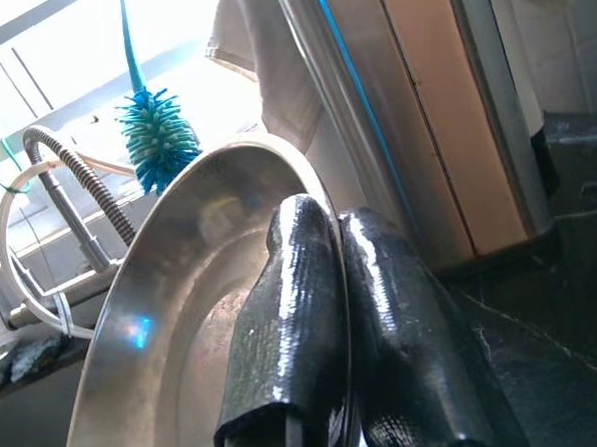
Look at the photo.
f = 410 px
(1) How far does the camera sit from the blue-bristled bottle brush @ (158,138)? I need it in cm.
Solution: 32.9 centimetres.
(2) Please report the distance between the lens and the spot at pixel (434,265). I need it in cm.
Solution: 26.3 centimetres.
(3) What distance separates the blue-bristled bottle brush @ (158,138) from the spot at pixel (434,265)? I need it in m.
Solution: 0.236 metres.
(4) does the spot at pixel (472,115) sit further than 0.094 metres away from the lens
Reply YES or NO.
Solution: YES.
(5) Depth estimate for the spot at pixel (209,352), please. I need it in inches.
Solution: 7.8 inches.
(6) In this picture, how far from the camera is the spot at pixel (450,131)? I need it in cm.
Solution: 22.9 centimetres.
